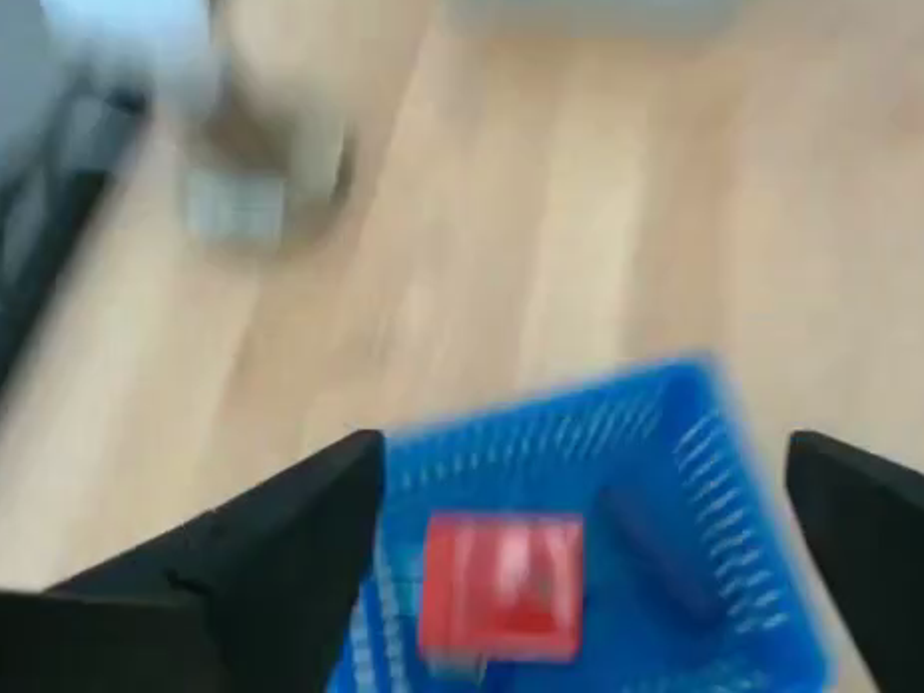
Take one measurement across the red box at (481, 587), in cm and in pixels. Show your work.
True size ≈ 5.6 cm
Edge pixels: (424, 587), (581, 587)
Size in pixels = 581 - 424 = 157 px
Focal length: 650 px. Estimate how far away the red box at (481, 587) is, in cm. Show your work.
Distance = focal length × true size / size in pixels = 650 × 5.6 / 157 = 23.2 cm
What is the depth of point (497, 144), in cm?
35.8
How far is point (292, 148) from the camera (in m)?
0.34
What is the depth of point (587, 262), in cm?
32.2
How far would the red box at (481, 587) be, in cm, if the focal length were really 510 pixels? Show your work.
Distance = focal length × true size / size in pixels = 510 × 5.6 / 157 = 18.2 cm
